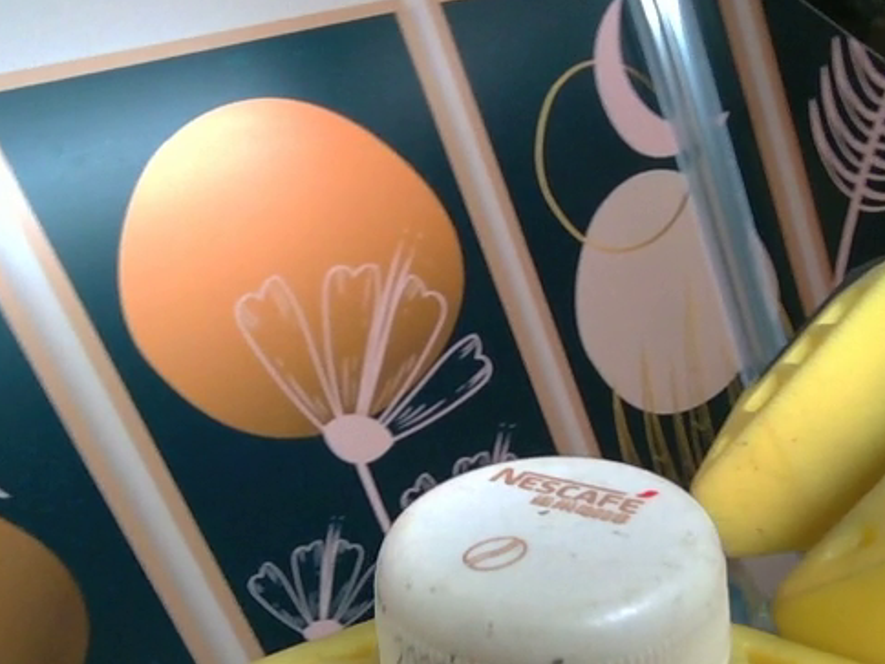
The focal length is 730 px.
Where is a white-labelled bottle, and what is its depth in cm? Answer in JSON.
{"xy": [553, 595], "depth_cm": 5.7}
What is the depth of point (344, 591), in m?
0.597
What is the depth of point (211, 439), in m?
0.539
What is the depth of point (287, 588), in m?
0.573
